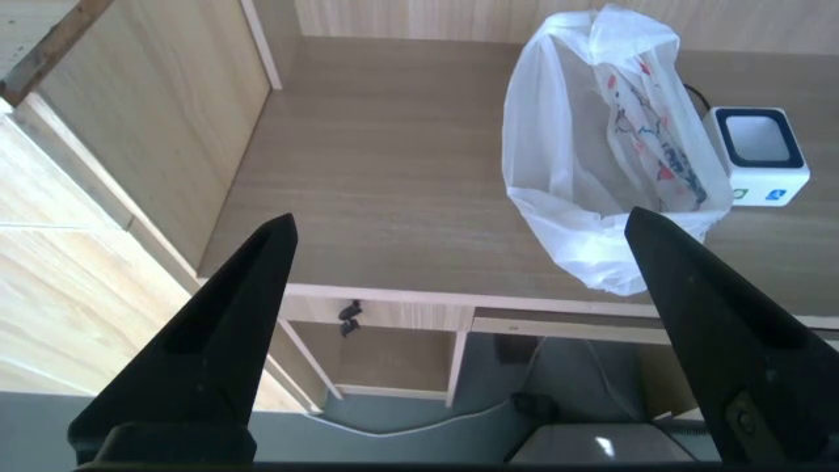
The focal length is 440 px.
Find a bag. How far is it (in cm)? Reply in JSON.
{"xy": [610, 152], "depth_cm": 52.8}
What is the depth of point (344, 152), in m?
0.57
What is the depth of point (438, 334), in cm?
102.5
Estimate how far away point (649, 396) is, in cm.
102.9
